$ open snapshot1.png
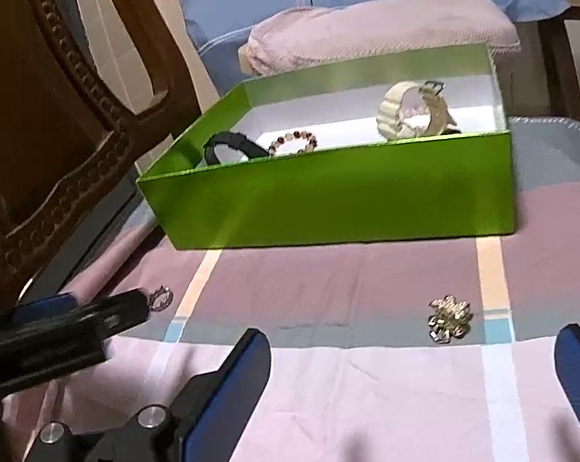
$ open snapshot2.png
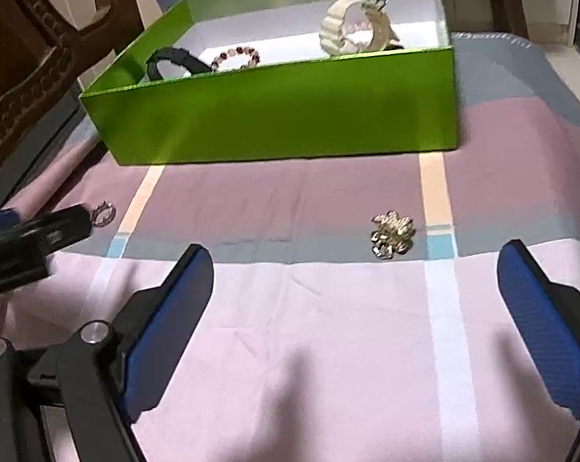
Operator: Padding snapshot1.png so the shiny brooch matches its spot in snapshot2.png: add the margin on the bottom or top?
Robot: Bottom.
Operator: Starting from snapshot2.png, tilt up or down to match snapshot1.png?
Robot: Up.
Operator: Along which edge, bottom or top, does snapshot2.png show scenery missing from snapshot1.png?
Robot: Bottom.
